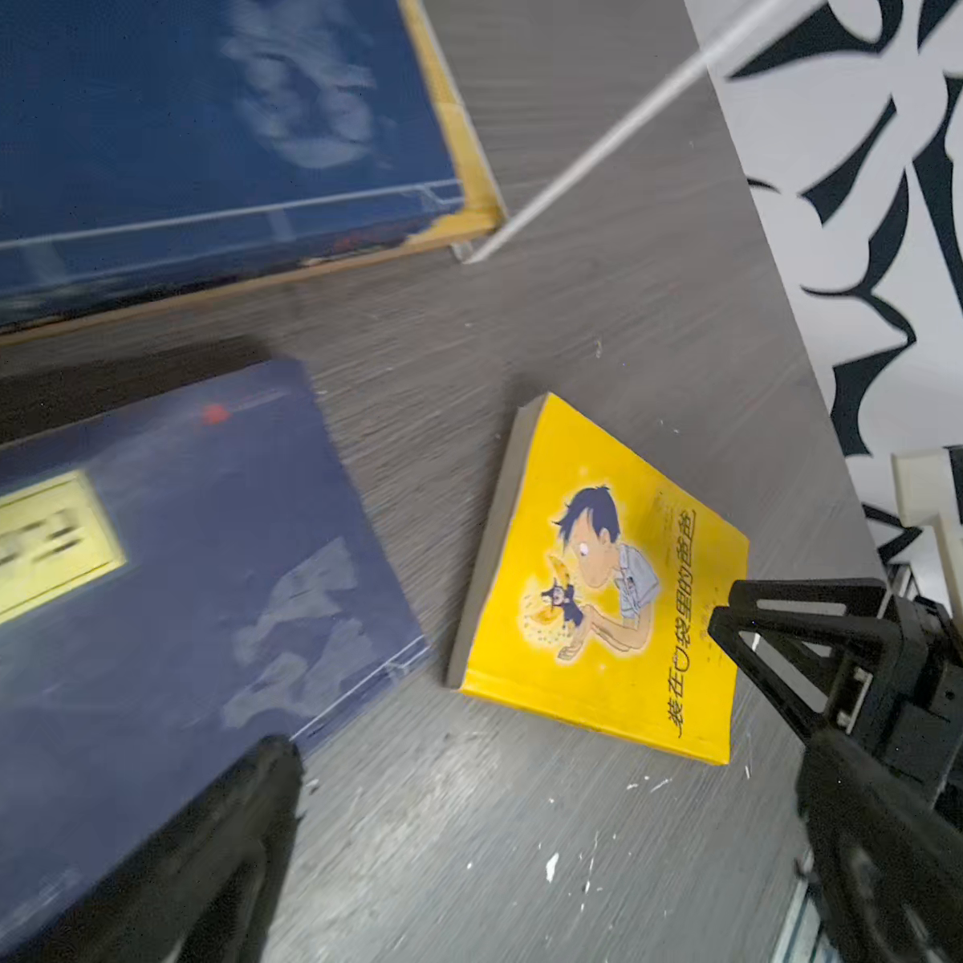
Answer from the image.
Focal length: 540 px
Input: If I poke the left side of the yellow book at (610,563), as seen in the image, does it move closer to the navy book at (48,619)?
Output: no
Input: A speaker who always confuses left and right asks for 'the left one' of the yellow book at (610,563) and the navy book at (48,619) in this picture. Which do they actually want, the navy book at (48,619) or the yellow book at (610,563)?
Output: the yellow book
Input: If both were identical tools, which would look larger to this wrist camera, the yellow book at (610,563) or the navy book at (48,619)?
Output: the navy book
